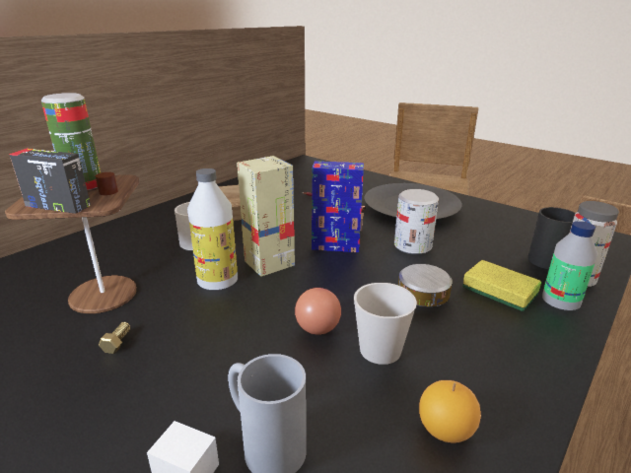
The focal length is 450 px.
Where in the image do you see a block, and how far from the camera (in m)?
[183,451], 0.437 m

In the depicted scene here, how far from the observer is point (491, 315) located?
699 millimetres

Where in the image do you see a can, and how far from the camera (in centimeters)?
(415, 221), 83.6 centimeters

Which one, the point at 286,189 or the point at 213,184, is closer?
the point at 213,184

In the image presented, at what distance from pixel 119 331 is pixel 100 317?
0.265 feet

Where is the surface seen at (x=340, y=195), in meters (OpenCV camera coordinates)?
(0.046, -0.075, 0.827)

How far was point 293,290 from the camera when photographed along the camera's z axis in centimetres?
76.0

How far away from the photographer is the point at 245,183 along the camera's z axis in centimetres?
75.2

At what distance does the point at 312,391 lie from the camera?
559 millimetres

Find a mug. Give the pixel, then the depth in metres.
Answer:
(549, 234), 0.799 metres

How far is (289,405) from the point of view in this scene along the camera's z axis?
0.415 m

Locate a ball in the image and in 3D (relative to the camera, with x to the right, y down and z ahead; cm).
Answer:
(317, 310), at (0.3, 10.2, 62.0)

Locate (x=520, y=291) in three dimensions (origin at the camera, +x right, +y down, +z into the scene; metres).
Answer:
(0.323, 0.087, 0.712)

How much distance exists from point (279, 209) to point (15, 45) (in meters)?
0.535

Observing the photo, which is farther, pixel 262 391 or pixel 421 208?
pixel 421 208

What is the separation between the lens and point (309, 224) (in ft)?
3.254

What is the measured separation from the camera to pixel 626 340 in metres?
2.002

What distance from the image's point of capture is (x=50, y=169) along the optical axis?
0.571 m

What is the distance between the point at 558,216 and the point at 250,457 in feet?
2.289

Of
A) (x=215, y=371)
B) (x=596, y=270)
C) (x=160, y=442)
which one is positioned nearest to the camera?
(x=160, y=442)

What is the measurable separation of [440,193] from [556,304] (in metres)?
0.466
